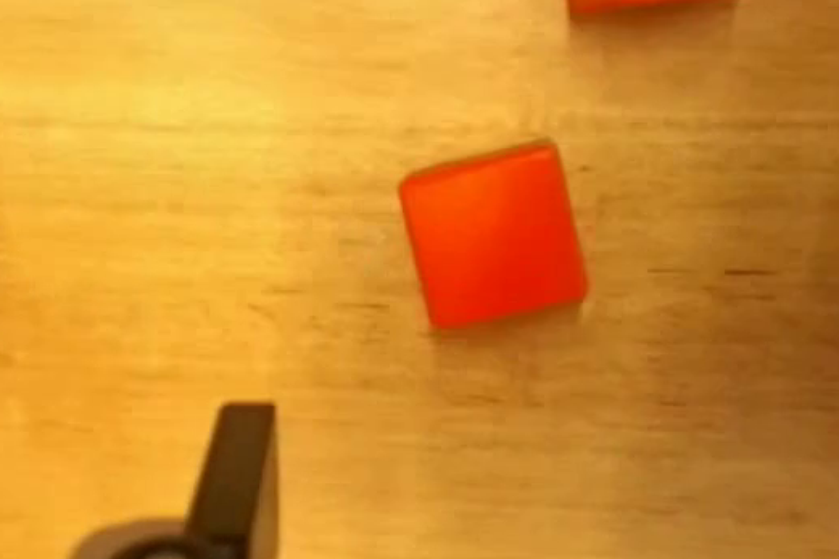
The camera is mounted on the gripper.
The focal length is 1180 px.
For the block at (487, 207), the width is 4 cm.
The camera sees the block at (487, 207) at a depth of 27 cm.
